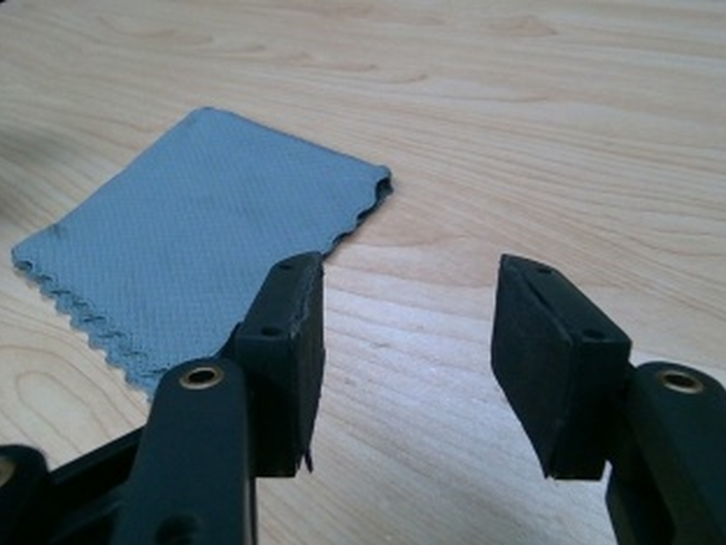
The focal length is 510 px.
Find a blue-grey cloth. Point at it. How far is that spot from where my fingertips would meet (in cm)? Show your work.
Where the fingertips would meet: at (409, 308), depth ≈ 11.2 cm
Blue-grey cloth: at (233, 196), depth ≈ 22.4 cm
Forward = object depth − fingertip depth = 22.4 − 11.2 = 11.2 cm
Right of the fingertips ≈ -6.9 cm
Down from the fingertips ≈ -4.3 cm
Straight-line distance = √(forward² + right² + down²) = √(11.2² + (-6.9)² + (-4.3)²) = 13.8 cm
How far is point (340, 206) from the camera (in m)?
0.206
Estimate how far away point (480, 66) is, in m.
0.265
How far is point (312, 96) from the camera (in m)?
0.273
